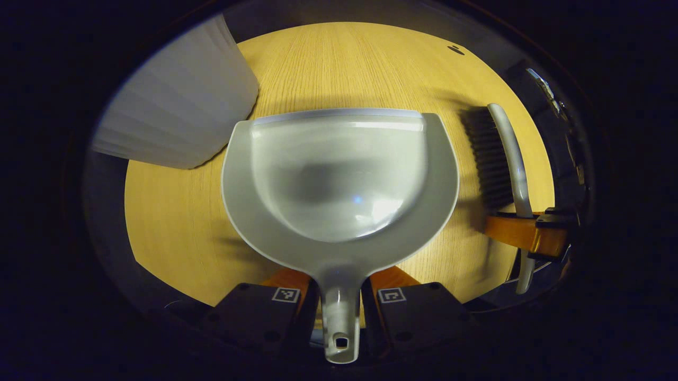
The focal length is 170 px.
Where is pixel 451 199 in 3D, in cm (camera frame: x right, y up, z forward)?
(9.6, -0.6, 12.0)

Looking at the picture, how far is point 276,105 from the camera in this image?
17.3 centimetres

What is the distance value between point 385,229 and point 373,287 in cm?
7.4

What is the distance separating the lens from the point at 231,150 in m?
0.135

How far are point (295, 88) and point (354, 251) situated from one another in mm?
223

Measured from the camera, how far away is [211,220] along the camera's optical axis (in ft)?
0.525

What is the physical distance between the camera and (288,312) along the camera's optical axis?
5.8 cm

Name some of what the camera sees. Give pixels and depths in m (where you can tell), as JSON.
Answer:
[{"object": "wooden desk", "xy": [175, 222]}, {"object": "grey dustpan", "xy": [339, 174], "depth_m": 0.160}, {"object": "white ribbed garbage bin", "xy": [180, 116]}]

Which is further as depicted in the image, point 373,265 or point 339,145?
point 339,145

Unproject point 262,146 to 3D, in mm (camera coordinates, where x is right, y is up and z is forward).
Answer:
(-81, 56, 162)

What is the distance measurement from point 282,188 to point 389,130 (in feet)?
0.416

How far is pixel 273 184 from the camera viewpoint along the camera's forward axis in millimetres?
160

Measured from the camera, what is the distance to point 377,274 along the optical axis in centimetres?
10.4

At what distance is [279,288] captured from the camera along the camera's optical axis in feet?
0.262

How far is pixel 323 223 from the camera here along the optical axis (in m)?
0.154

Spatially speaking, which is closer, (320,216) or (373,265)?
(373,265)

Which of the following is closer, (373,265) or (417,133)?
(373,265)

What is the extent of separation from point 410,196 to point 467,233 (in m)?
0.089
